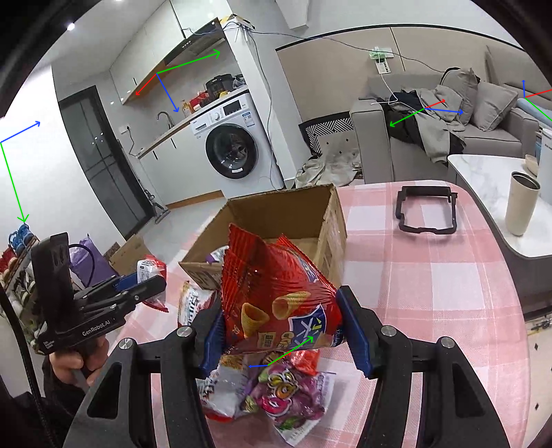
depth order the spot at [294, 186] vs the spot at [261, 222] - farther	The spot at [294, 186]
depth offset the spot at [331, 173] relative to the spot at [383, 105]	654 millimeters
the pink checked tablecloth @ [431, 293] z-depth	219 millimeters
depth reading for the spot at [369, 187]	464 millimeters
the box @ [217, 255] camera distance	276 millimeters
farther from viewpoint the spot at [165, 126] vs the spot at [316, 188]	The spot at [165, 126]
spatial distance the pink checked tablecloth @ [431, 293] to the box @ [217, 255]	290 millimeters
